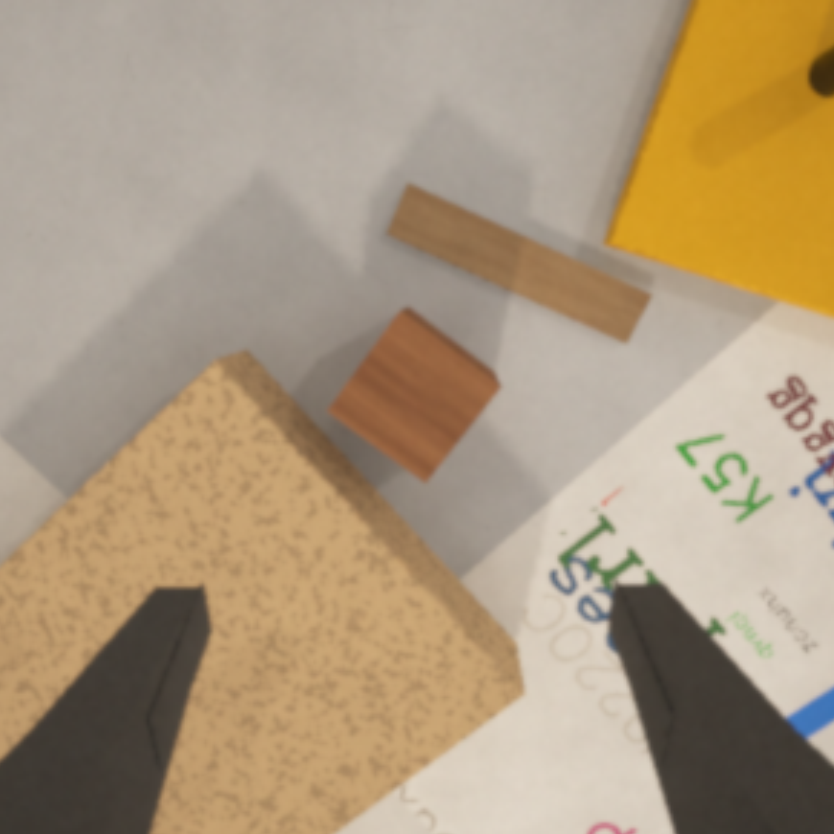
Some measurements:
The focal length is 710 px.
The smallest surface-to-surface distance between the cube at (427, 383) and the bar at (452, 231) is 1.8 cm.
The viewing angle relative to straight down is 11 deg.
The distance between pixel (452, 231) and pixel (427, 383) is 5.6 cm.
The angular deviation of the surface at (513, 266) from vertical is 90 deg.
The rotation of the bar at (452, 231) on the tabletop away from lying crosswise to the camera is 24 deg.
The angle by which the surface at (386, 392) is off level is 0 deg.
